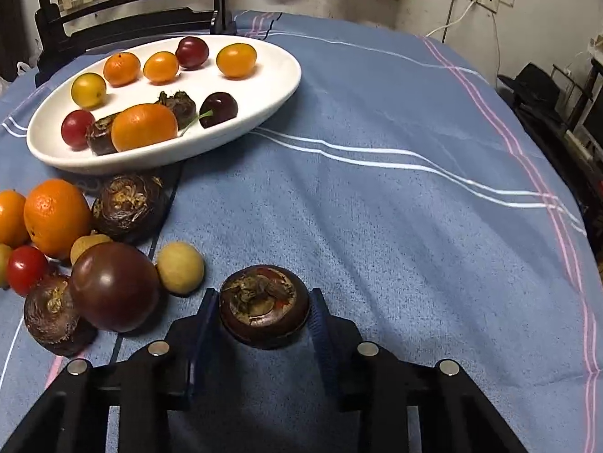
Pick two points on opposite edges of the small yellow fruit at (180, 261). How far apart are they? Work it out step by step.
Real span ≈ 2.4 cm
Edges: (180, 241), (180, 295)
Span in pixels = 295 - 241 = 54 px
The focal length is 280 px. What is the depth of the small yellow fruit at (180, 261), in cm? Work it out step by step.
Distance from the camera = focal length * real span / span in pixels = 280 * 2.4 / 54 = 12.4 cm
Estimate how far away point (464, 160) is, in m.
0.193
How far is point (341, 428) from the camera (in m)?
0.089
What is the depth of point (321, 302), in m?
0.106
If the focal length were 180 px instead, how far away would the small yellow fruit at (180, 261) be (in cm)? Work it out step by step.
Distance from the camera = focal length * real span / span in pixels = 180 * 2.4 / 54 = 8.0 cm
